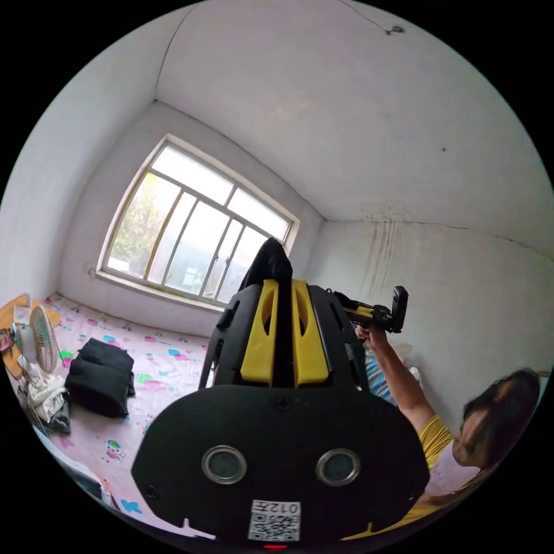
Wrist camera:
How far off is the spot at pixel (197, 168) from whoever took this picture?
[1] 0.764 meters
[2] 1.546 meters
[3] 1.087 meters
2
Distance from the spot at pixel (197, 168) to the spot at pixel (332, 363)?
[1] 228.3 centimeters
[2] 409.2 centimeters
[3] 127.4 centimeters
1
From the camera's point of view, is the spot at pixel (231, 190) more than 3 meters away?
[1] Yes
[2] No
2
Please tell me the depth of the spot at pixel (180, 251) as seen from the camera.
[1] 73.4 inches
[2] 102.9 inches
1
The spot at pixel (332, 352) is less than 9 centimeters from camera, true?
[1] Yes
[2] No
1
